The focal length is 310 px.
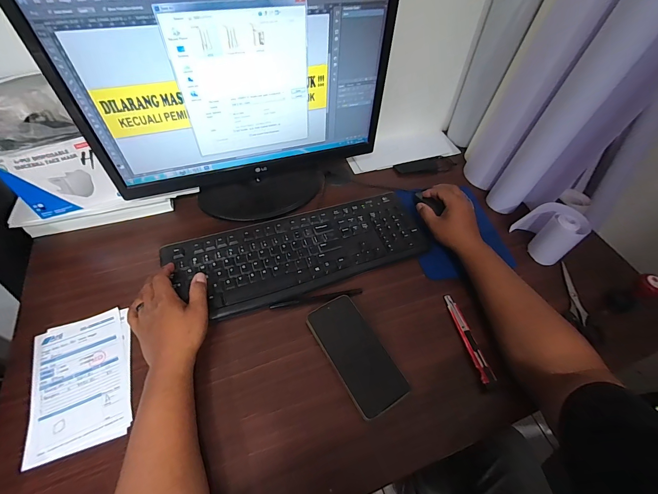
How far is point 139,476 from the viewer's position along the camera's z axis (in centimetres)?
29.8

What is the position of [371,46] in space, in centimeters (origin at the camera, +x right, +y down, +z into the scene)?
(6.3, -29.6, 45.2)

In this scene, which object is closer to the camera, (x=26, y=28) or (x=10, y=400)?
(x=26, y=28)

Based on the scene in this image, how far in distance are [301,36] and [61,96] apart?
30.1 cm

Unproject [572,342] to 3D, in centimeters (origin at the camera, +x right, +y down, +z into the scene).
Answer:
(31.9, 12.6, 40.0)

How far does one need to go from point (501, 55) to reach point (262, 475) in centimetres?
78.7

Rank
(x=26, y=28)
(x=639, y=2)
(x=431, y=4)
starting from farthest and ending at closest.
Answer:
(x=431, y=4), (x=639, y=2), (x=26, y=28)

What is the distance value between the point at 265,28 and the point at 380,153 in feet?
1.91

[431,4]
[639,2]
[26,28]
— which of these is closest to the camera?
[26,28]

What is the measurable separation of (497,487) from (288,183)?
2.193 feet

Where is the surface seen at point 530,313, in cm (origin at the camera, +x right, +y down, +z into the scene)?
(28.0, 9.3, 42.6)

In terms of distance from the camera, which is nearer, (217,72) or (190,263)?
(217,72)

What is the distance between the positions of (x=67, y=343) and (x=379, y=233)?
19.73 inches

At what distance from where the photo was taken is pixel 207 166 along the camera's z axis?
1.629ft

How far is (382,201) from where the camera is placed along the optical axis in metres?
0.60

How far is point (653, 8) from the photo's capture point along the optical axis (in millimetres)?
365

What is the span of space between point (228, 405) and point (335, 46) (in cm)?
51.1

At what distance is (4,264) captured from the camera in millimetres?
513

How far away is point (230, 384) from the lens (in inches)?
16.32

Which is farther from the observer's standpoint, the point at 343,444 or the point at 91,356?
the point at 91,356

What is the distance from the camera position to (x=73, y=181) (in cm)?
46.5

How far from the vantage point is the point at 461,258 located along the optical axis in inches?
20.10

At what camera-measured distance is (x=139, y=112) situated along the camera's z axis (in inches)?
15.98
